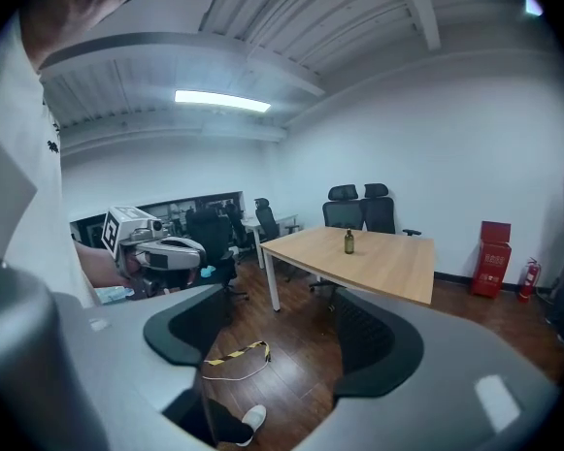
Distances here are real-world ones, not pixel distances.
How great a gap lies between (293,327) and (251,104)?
2212 mm

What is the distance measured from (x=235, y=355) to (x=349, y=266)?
967mm

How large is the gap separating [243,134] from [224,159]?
60.3 cm

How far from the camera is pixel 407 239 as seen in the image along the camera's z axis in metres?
0.831

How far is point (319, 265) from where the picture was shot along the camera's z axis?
2.343 ft

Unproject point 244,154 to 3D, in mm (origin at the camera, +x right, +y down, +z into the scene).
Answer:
(-716, -1345, 2559)

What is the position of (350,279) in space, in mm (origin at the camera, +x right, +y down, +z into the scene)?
(284, 225, 555)

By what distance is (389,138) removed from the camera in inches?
46.55

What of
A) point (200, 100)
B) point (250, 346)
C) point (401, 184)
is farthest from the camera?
point (401, 184)

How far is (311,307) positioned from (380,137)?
187.7 cm

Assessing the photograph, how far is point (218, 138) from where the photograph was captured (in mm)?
2261

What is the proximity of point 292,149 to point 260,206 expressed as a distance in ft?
4.174

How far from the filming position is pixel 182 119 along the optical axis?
1.484m

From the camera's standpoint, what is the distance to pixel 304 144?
6.935 feet

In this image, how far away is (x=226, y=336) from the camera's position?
3.175ft

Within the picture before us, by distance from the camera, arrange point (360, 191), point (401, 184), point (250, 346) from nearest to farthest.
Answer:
point (250, 346) → point (401, 184) → point (360, 191)

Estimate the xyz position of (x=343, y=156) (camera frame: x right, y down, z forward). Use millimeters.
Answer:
(781, -875, 1681)

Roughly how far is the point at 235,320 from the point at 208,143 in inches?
104.28

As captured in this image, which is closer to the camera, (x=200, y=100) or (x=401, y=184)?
(x=200, y=100)

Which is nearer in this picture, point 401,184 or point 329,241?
point 329,241

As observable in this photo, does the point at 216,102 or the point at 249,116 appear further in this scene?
the point at 249,116

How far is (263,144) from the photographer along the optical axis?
8.939 ft

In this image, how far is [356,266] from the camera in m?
0.649
